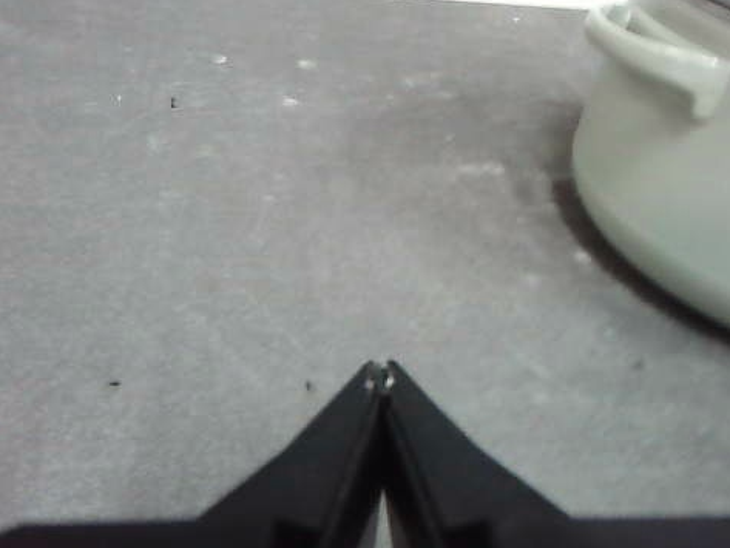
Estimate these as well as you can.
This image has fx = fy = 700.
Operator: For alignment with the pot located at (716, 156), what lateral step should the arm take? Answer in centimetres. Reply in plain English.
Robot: The arm's lateral step to align the jaws with the pot is 13.8 cm right.
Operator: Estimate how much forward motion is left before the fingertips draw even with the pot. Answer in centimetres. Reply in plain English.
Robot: Along the tool axis, the pot sits beyond the tool tip by 16.8 cm.
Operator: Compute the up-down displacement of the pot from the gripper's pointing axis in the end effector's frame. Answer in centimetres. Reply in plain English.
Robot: To line the gripper up with the pot in its own frame, it must move 0.4 cm up.
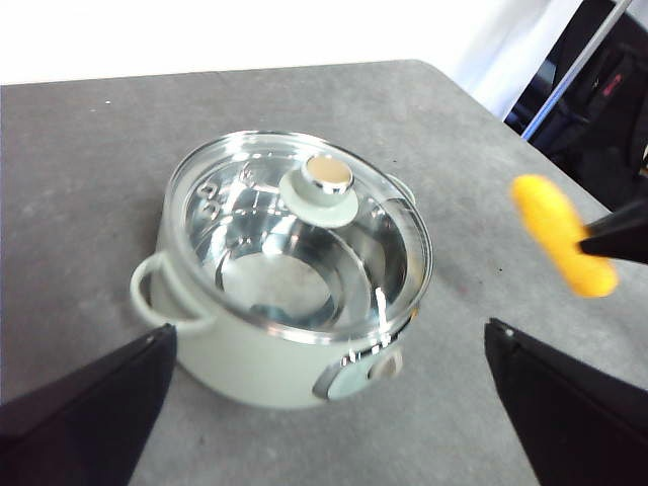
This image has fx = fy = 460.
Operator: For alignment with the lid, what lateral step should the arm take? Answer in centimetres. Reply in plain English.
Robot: The arm's lateral step to align the jaws with the lid is 4.2 cm left.
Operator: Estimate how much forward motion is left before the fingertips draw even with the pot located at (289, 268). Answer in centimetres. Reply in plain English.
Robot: Along the tool axis, the pot sits beyond the tool tip by 37.3 cm.
